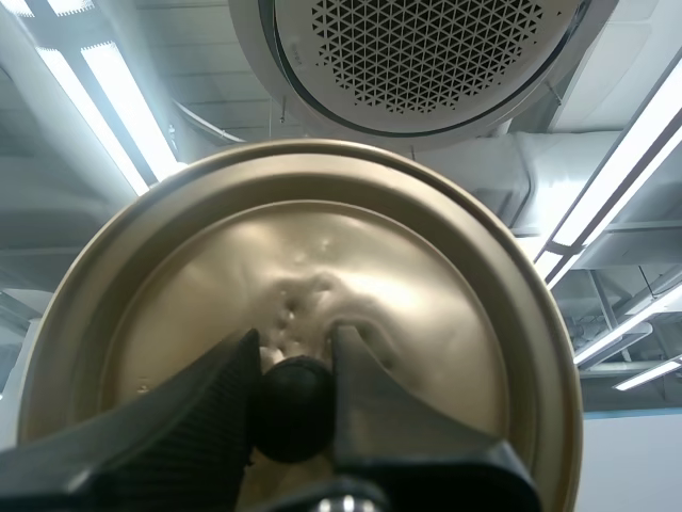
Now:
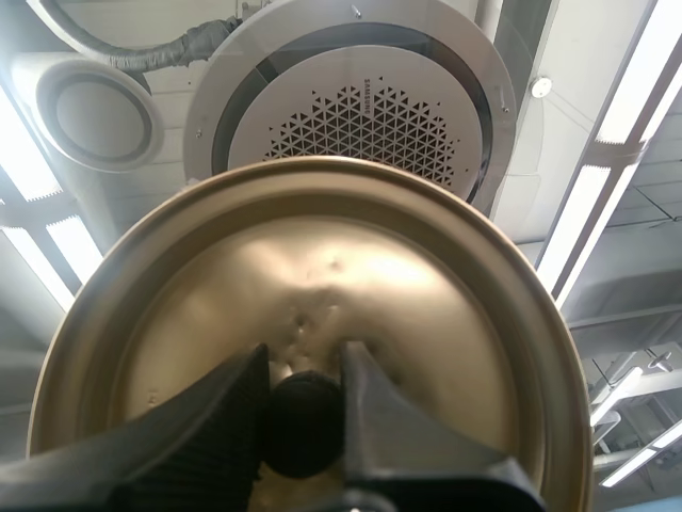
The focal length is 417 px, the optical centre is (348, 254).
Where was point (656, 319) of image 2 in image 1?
out of view
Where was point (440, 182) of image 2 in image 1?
[522, 29]
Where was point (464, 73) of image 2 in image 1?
out of view
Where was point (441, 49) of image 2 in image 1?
out of view
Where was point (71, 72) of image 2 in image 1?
out of view
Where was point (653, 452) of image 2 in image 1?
[677, 365]
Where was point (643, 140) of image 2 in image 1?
out of view
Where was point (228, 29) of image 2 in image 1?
out of view
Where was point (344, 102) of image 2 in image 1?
out of view
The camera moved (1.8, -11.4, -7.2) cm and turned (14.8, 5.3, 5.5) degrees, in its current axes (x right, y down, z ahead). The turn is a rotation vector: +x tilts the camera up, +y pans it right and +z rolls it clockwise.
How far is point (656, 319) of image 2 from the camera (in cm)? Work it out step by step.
Same point in image 1: out of view, so can't triangulate
Depth by eye ≈ 261.8 cm
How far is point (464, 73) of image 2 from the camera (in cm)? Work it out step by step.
Same point in image 1: out of view, so can't triangulate
Depth by eye ≈ 121.9 cm
